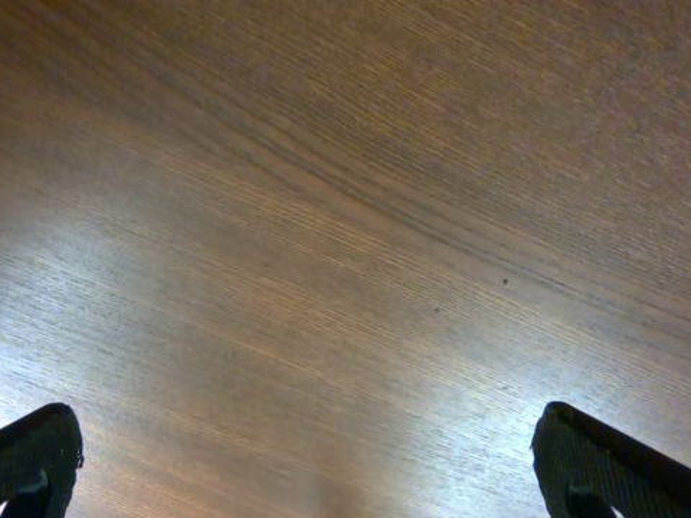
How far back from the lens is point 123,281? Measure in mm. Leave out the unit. 262
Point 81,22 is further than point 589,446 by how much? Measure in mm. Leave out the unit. 130
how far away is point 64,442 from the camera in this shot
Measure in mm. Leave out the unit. 86
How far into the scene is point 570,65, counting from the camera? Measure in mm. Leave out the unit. 214
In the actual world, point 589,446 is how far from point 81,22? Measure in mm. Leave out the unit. 255
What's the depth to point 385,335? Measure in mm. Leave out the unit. 270
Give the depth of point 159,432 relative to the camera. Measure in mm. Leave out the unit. 304
